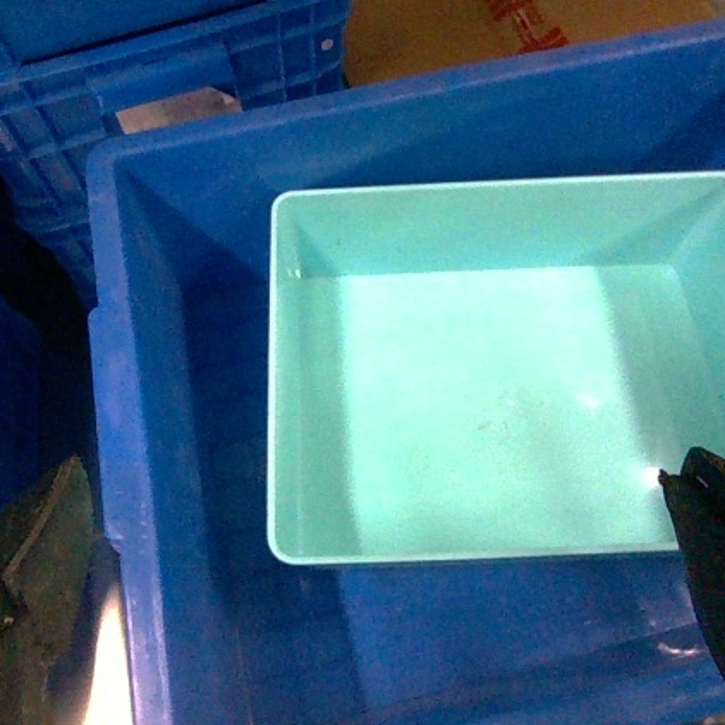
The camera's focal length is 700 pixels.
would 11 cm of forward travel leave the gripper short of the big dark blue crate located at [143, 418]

yes

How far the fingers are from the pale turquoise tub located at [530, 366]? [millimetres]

~436 mm

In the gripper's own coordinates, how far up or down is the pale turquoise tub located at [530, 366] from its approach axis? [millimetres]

down by 214 mm

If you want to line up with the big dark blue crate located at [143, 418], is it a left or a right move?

left

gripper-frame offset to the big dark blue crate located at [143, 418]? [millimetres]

left by 93 mm, down by 136 mm, forward by 191 mm

